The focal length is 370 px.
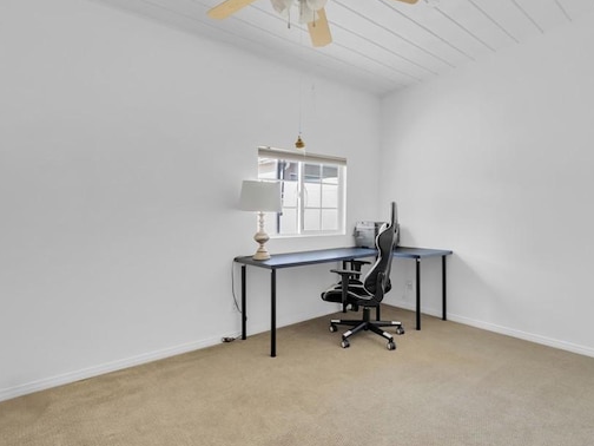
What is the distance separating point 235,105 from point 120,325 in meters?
1.97

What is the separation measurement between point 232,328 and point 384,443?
1802 mm

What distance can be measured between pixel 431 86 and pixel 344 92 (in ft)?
3.10

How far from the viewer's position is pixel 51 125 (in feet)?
8.03

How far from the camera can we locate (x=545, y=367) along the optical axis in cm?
261

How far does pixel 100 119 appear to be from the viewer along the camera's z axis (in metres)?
2.62

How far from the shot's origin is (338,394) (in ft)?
7.48

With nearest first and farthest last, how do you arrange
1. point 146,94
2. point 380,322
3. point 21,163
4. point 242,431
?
point 242,431 → point 21,163 → point 146,94 → point 380,322

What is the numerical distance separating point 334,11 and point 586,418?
2971mm

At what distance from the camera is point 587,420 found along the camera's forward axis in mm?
1933

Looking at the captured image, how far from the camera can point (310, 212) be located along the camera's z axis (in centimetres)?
403

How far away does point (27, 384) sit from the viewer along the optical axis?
7.86ft

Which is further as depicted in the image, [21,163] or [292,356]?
[292,356]

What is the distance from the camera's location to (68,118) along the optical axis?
250 centimetres

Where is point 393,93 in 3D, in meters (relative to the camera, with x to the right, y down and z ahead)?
(1.15, -1.54, 4.30)

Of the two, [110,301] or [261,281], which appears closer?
[110,301]

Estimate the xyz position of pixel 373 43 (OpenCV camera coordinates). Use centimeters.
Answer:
(65, -154, 309)

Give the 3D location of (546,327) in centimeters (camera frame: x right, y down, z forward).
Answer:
(212, 88, 304)

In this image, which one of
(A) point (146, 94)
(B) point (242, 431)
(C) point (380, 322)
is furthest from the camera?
(C) point (380, 322)

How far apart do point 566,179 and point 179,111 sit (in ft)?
10.4

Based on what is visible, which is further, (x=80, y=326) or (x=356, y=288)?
(x=356, y=288)

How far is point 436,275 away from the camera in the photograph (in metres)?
3.93

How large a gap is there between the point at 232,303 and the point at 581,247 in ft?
9.51
